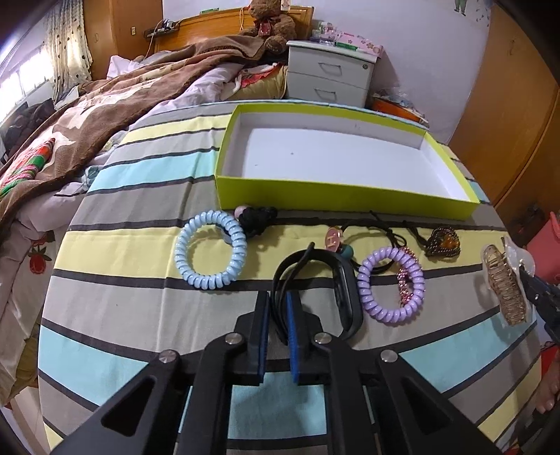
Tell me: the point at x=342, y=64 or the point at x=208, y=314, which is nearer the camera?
point at x=208, y=314
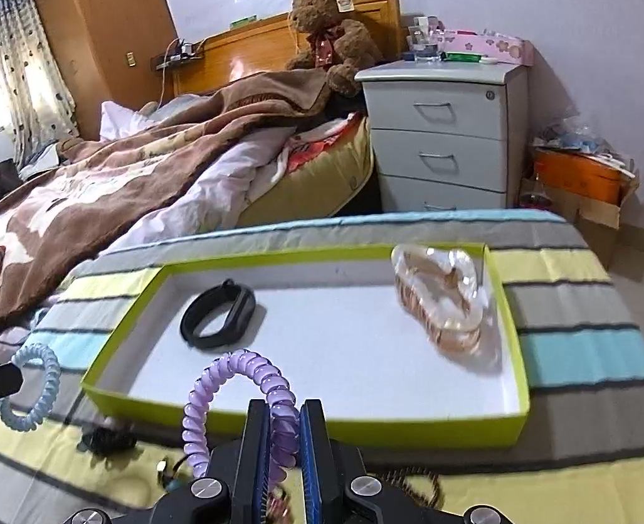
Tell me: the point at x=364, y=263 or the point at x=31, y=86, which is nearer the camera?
point at x=364, y=263
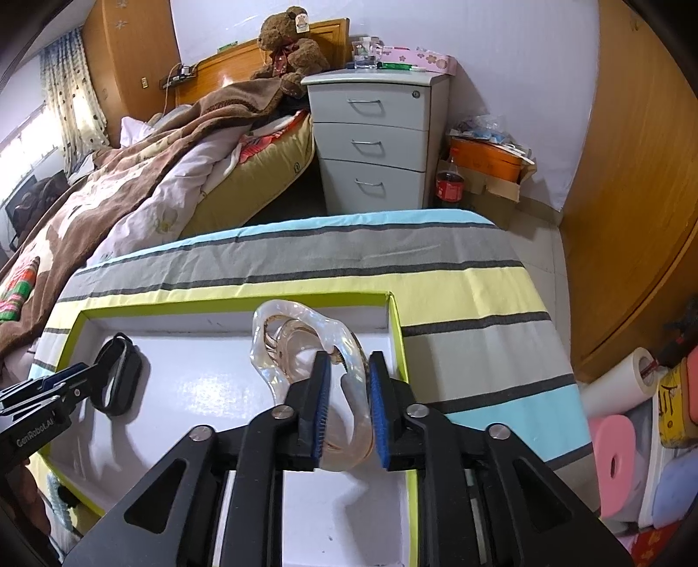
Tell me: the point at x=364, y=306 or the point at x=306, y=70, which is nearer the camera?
point at x=364, y=306
